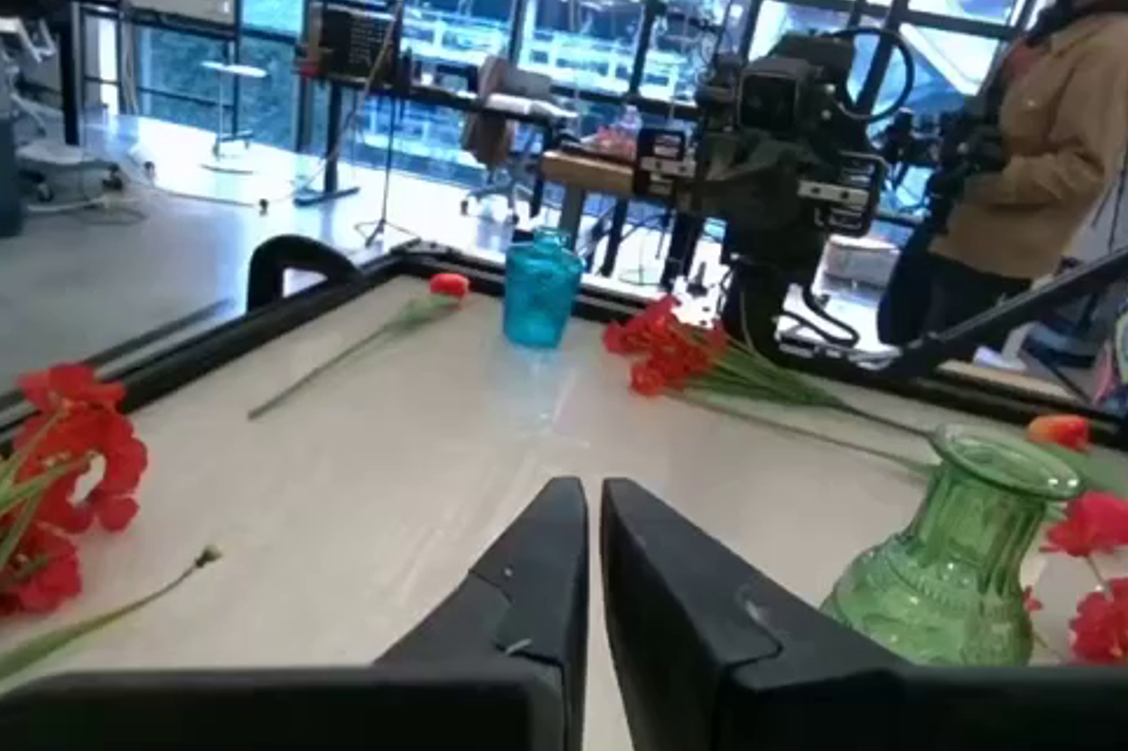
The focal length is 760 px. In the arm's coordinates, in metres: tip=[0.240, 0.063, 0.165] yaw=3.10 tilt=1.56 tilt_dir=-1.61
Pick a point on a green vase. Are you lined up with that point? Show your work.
Green vase: at (927, 595)
Spot straight below the gripper: below the image
Offset right in the image ~ 0.149 m
Offset up in the image ~ 0.127 m
Image right, in the arm's axes = (cos(yaw), sin(yaw)) = (cos(3.10), sin(3.10)) = (-0.999, 0.042)
Image up, in the arm's axes = (-sin(yaw), cos(yaw)) = (-0.042, -0.999)
Move = offset right * image right + offset up * image up = 0.149 * (-0.999, 0.042) + 0.127 * (-0.042, -0.999) = (-0.154, -0.121) m
Target = tip + move = (0.240, 0.063) + (-0.154, -0.121) = (0.086, -0.058) m
Length of the move = sqrt((-0.154)**2 + (-0.121)**2) = 0.196 m
Lined up (within 0.02 m)? 0.196 >= 0.02, so no
